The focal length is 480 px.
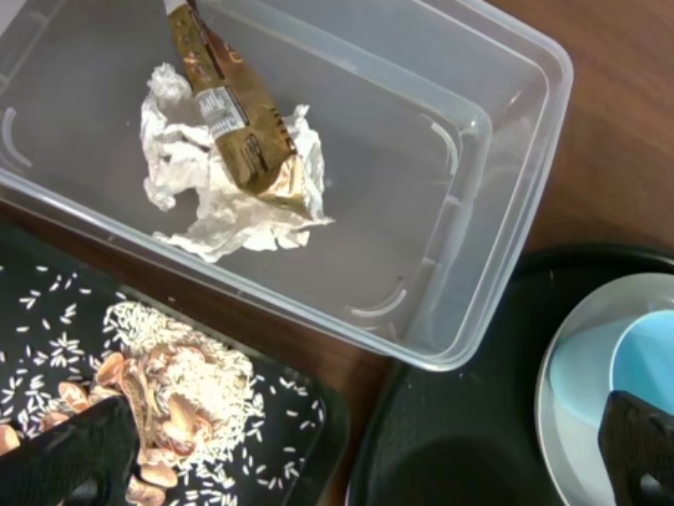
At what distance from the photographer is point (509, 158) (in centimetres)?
28.2

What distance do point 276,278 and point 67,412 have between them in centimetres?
14.0

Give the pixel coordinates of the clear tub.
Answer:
[490, 176]

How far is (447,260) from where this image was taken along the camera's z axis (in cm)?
31.8

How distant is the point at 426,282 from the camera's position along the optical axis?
1.049ft

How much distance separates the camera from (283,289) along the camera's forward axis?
309 millimetres

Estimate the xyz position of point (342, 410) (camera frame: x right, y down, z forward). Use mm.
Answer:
(4, 99, 302)

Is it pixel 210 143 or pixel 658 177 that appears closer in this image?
pixel 210 143

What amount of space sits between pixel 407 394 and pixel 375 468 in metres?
0.049

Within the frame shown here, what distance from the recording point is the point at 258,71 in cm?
33.6

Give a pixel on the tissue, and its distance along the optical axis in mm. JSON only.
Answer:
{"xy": [217, 205], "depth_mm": 271}

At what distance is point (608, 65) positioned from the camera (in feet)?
1.231

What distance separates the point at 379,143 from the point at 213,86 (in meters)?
0.117

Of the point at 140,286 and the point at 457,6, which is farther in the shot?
the point at 140,286

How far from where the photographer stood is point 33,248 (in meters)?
0.298

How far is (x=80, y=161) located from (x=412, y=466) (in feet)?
0.932

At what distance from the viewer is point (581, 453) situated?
30.8 cm

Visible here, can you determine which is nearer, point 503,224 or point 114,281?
point 503,224

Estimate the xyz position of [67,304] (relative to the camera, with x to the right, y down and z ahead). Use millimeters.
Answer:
(-159, 31, 294)
